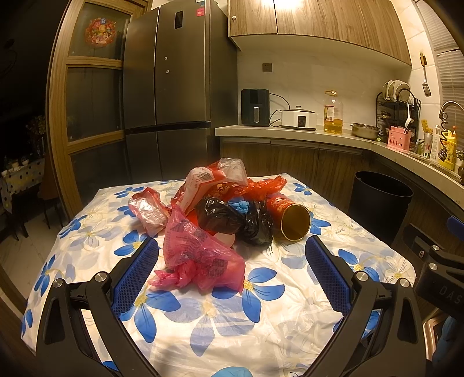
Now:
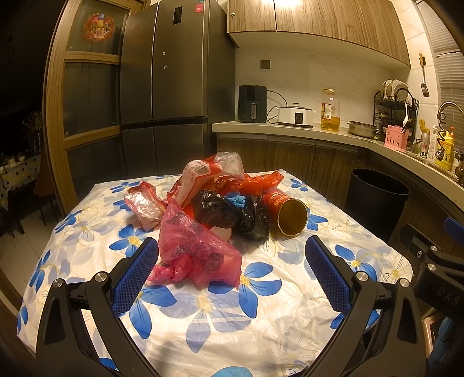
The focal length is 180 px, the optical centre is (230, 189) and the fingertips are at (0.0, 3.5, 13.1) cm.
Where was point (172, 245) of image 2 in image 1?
[177, 251]
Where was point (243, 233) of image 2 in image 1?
[246, 238]
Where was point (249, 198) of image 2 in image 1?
[253, 203]
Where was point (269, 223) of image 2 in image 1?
[272, 228]
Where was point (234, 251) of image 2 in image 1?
[237, 257]
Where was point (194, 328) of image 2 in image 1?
[198, 332]
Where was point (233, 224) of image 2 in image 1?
[237, 230]
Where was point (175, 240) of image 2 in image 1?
[179, 246]
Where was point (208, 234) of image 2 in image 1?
[212, 240]
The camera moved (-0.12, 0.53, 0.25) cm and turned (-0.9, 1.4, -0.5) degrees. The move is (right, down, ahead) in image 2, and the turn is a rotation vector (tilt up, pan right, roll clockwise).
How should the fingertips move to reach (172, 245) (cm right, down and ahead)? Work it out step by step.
In image 1: (177, 251)
Lens distortion: small
With the camera's turn undone = (177, 251) rotated by (0.9, -1.4, 0.5) degrees = (172, 248)
Parallax in y = 248 - 245 = 3 px, too small to triangulate
Estimated depth ≈ 20.0 cm
Right of the camera ≈ -6.9 cm
Down from the camera ≈ 6.7 cm
From the fingertips = (right, down, depth) - fingertips = (-6.9, 6.7, 20.0) - (0.0, 3.5, 13.1) = (-6.9, 3.2, 6.9) cm
Between the fingers? no
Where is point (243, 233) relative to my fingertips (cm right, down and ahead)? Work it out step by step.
In image 1: (246, 238)
Lens distortion: small
With the camera's turn undone = (246, 238) rotated by (0.9, -1.4, 0.5) degrees = (241, 235)
Parallax in x = 241 - 243 = -2 px, too small to triangulate
Estimated depth ≈ 28.3 cm
Right of the camera = (x - centre x) · depth / focal length = (243 - 230) · 28.3 / 180 = 2.0 cm
Down from the camera = (y - centre y) · depth / focal length = (233 - 189) · 28.3 / 180 = 6.9 cm
From the fingertips = (right, down, depth) - fingertips = (2.0, 6.9, 28.3) - (0.0, 3.5, 13.1) = (2.0, 3.4, 15.2) cm
Between the fingers? no
